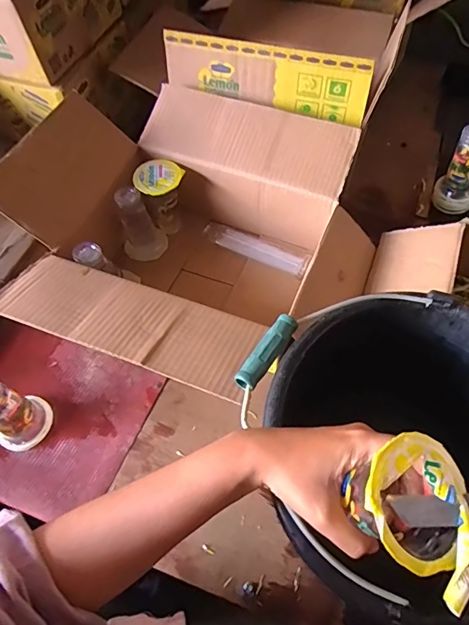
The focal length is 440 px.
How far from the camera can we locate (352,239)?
0.630 meters

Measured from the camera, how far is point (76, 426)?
24.01 inches

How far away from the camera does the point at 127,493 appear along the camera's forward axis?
1.033 feet

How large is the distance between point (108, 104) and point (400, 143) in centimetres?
59.5

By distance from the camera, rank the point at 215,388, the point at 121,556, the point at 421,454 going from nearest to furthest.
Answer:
the point at 421,454 → the point at 121,556 → the point at 215,388

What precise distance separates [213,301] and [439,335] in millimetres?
361

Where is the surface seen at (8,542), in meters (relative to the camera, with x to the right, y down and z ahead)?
(-0.148, 0.151, 0.294)

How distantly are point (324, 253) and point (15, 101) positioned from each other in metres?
0.617

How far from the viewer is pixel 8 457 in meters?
0.590

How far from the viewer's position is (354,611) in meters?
0.482

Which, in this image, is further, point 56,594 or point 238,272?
point 238,272

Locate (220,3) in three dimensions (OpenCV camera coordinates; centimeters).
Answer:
(-3.3, -73.4, 103.6)

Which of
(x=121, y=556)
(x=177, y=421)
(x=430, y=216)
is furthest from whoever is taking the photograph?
(x=430, y=216)

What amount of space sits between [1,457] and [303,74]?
27.52 inches

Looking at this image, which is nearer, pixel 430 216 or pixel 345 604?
pixel 345 604

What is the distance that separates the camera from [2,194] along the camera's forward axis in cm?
58.1

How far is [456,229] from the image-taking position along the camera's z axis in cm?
59.4

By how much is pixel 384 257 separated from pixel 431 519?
45.0 centimetres

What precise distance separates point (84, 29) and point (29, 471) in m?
0.721

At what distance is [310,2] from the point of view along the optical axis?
3.052 feet

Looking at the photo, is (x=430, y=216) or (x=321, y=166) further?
(x=430, y=216)

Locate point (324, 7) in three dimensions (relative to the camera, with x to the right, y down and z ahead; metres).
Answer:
(0.197, -0.661, 0.938)

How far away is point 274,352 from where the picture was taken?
37.2cm
